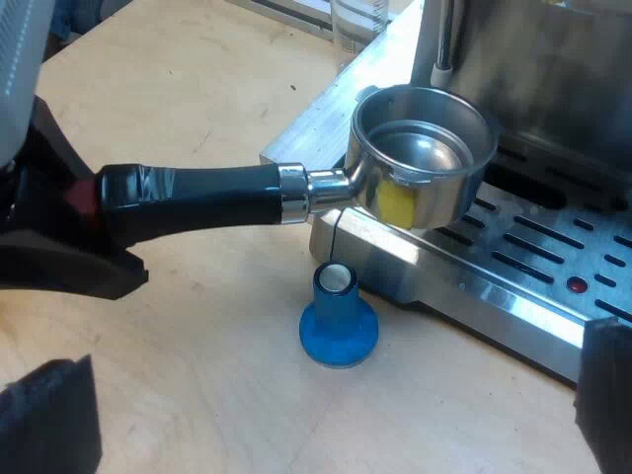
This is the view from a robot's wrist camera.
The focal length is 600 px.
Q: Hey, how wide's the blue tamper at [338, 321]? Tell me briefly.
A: Close to 1.9 in.
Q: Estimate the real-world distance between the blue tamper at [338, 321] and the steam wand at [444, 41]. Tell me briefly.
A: 7.4 in or so.
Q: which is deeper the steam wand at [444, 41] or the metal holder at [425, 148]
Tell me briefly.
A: That's the steam wand.
